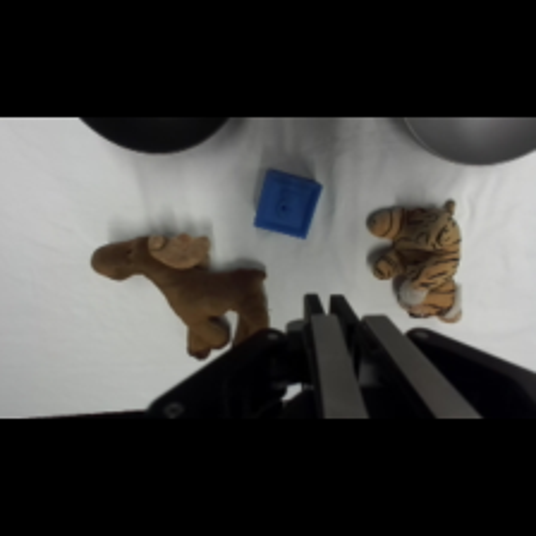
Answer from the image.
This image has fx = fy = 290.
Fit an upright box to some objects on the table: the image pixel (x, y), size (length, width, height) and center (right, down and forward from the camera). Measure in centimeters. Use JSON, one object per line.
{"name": "tiger plush toy", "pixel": [424, 254], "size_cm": [13.0, 9.8, 7.7], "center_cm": [16.9, 0.1, 32.1]}
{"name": "brown moose plush toy", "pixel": [199, 297], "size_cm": [17.7, 13.4, 6.0], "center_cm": [-8.0, 2.1, 34.0]}

